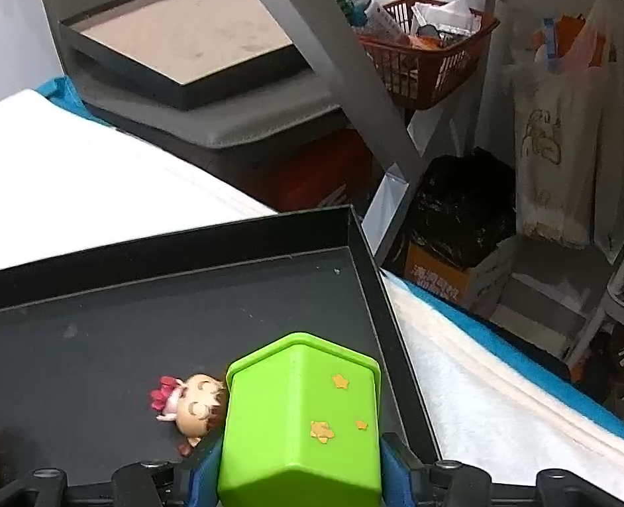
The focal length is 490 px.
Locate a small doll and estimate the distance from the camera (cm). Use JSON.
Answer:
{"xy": [191, 403], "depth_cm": 21.7}

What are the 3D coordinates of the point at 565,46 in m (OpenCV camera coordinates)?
(0.269, -0.231, 0.450)

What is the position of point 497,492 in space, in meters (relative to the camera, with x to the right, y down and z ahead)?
(0.037, 0.046, 0.084)

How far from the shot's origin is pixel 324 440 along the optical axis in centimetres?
11.2

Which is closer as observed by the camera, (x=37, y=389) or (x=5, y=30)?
(x=37, y=389)

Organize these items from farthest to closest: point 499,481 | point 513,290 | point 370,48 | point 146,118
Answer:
point 513,290 > point 146,118 > point 370,48 > point 499,481

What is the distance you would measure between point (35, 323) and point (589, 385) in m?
0.741

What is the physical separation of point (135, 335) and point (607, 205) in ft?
1.641

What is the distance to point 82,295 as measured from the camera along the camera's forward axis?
12.07 inches

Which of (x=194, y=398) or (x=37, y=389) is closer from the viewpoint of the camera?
(x=194, y=398)

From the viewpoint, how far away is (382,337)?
0.265 metres

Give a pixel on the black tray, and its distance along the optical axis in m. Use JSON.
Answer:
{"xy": [131, 310], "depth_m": 0.296}

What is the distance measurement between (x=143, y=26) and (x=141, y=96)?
7.16 inches

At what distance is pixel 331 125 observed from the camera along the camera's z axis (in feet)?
1.972

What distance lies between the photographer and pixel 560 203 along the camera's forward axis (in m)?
0.521

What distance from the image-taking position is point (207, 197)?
378 mm

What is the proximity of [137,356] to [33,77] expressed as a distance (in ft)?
5.152

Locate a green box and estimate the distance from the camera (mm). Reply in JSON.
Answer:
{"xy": [303, 446], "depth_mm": 108}

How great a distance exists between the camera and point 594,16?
410 mm

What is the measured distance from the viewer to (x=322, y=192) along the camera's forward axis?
2.339 ft
